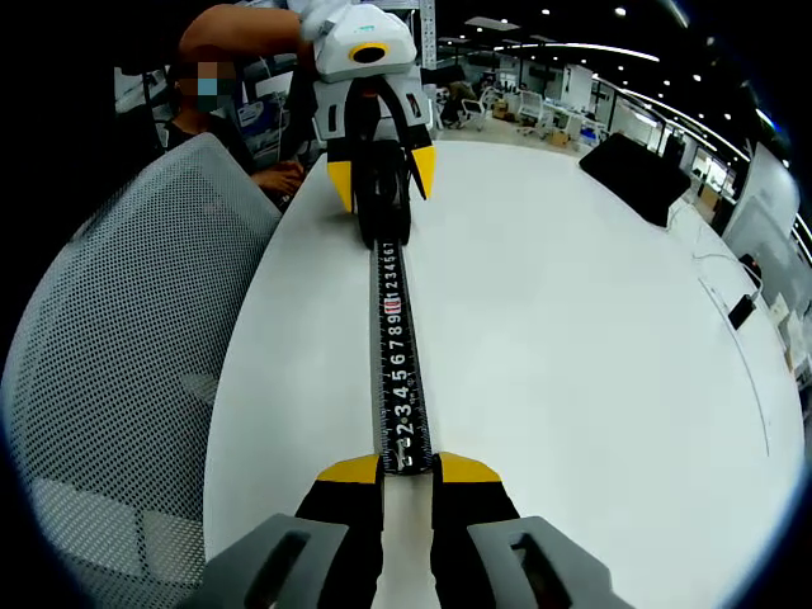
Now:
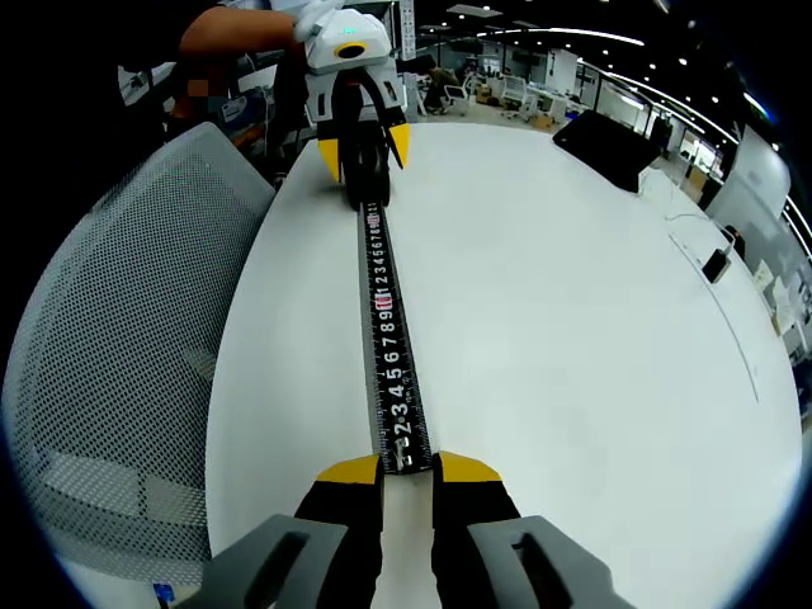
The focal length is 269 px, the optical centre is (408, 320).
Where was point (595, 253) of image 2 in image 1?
[629, 304]
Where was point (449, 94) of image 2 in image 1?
[466, 108]
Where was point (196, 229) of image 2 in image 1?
[191, 254]
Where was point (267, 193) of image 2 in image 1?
[271, 215]
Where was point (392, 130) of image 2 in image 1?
[415, 152]
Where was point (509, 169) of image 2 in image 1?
[538, 199]
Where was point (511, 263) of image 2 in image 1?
[545, 320]
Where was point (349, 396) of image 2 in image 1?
hidden
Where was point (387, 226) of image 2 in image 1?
[406, 268]
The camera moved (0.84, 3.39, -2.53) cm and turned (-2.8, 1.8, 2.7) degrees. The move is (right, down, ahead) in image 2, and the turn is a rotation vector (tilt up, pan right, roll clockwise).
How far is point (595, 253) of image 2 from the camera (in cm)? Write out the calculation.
Same point in image 1: (629, 304)
Lens distortion: too large to triangulate
Depth by eye: about 21.5 cm
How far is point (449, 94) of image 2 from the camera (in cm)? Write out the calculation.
Same point in image 1: (466, 108)
Lens distortion: too large to triangulate
Depth by eye: about 270.2 cm
